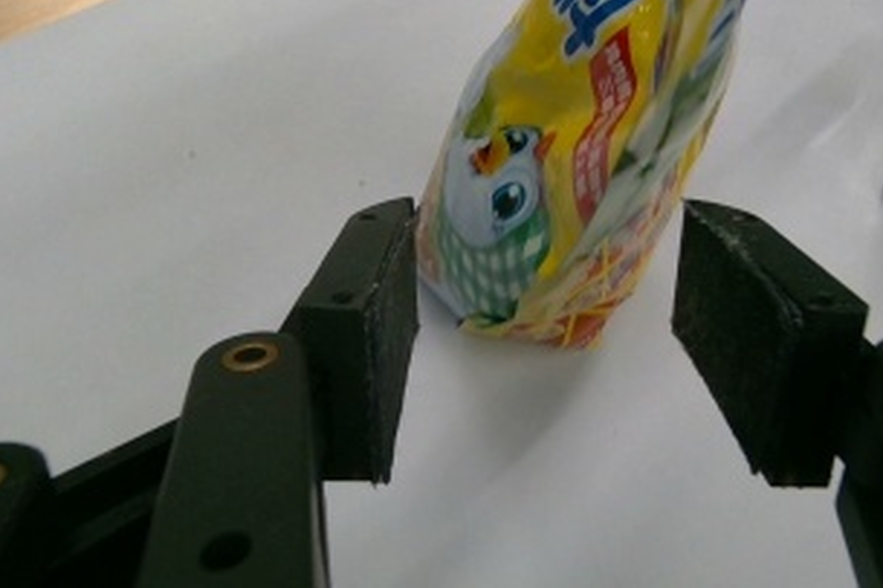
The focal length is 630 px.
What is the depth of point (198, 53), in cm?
24.5
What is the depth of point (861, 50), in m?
0.321
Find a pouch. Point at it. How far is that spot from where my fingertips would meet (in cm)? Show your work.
Where the fingertips would meet: at (542, 251), depth ≈ 11.2 cm
Pouch: at (589, 111), depth ≈ 13.6 cm
Ahead = object depth − fingertip depth = 13.6 − 11.2 = 2.4 cm
Right of the fingertips ≈ 1.2 cm
Down from the fingertips ≈ -3.0 cm
Total distance = √(ahead² + right² + down²) = √(2.4² + 1.2² + (-3.0)²) = 4.0 cm
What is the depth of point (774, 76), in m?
0.299
